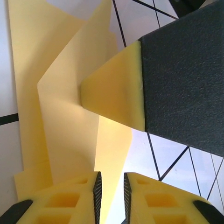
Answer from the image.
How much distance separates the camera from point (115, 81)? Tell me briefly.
Somewhere near 77 mm.
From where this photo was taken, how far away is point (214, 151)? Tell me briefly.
69 mm from the camera.
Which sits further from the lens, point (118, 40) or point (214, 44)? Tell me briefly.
It's point (118, 40).
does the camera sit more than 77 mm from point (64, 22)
Yes.
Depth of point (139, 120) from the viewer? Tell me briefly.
Approximately 71 mm.
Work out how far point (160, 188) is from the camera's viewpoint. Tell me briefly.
I'd estimate 72 mm.
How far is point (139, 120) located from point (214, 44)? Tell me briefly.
Estimated: 38 mm.
